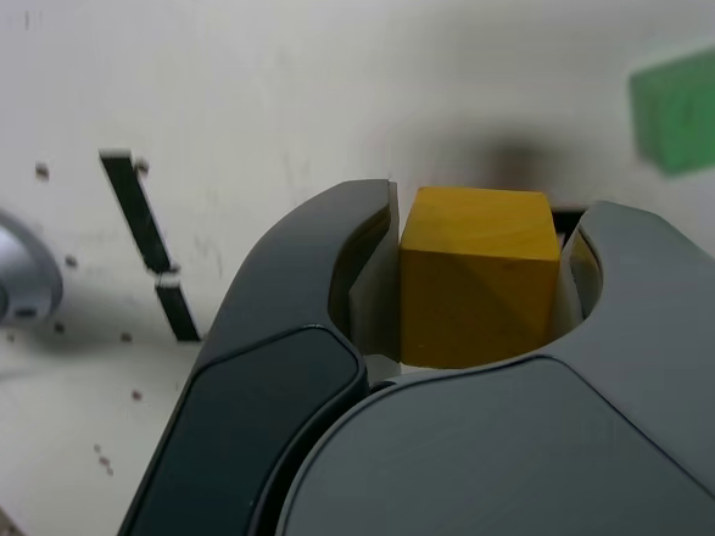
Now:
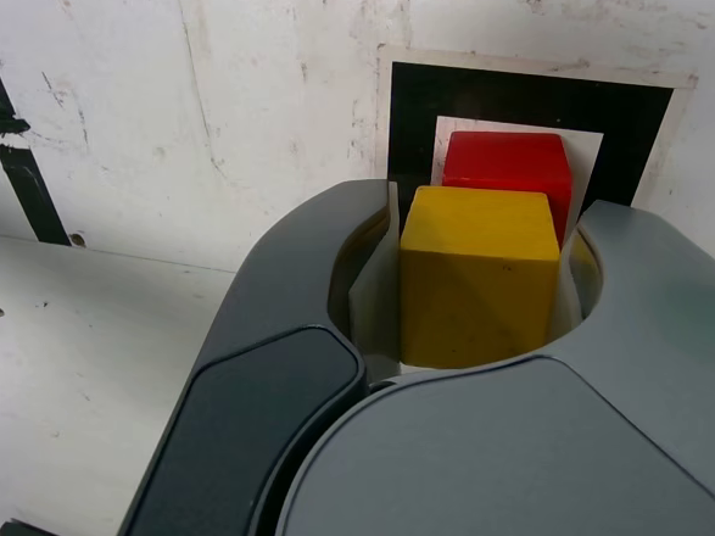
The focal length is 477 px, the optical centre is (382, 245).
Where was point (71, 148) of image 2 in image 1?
[209, 279]
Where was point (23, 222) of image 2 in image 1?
[168, 331]
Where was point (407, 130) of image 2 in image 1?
hidden
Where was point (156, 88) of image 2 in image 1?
hidden
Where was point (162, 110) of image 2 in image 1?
hidden
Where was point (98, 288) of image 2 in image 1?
hidden
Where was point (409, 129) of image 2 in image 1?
hidden
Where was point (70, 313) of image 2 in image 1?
hidden
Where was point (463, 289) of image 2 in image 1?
moved
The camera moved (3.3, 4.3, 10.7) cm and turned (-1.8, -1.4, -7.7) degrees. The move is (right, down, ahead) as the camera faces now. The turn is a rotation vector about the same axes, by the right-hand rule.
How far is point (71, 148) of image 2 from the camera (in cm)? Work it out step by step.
Same point in image 1: (209, 279)
Lens distortion: small
Corrected for the turn = (209, 279) rotated by (1.8, 1.4, 7.7) degrees = (220, 241)
Disparity in x = 220 - 71 = 149 px
Pixels from centre = 220 - 382 = -162 px
Depth = (focal length × move right - pixels from centre × move ahead) / disparity = (477 × 3.3 - (-162) × 10.7) / 149 = (1574.1 - (-1733.4)) / 149 = 3307.5 / 149 = 22.2 cm
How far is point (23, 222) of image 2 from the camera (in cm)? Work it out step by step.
Same point in image 1: (168, 331)
Lens distortion: small
Corrected for the turn = (168, 331) rotated by (1.8, 1.4, 7.7) degrees = (174, 287)
Disparity in x = 174 - 23 = 151 px
Pixels from centre = 174 - 382 = -208 px
Depth = (focal length × move right - pixels from centre × move ahead) / disparity = (477 × 3.3 - (-208) × 10.7) / 151 = (1574.1 - (-2225.6)) / 151 = 3799.7 / 151 = 25.2 cm
